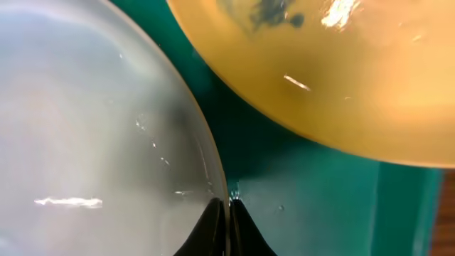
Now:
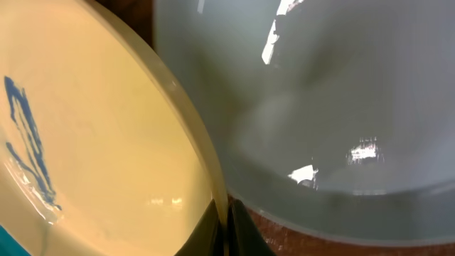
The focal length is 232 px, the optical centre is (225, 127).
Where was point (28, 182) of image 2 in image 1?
out of view
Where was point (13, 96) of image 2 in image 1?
out of view
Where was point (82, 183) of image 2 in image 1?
out of view
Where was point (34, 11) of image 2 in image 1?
out of view
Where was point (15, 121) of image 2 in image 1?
out of view
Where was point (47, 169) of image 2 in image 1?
out of view
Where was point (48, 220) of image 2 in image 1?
out of view
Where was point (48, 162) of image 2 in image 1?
out of view
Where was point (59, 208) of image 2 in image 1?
out of view
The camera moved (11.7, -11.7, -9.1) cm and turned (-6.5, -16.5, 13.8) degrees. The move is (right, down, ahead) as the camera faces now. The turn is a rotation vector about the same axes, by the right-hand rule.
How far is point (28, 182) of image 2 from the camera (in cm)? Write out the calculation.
In image 1: out of view, so can't triangulate
Depth by eye ~ 15.7 cm
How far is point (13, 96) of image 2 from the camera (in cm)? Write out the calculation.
In image 1: out of view, so can't triangulate
Depth by eye ~ 13.2 cm
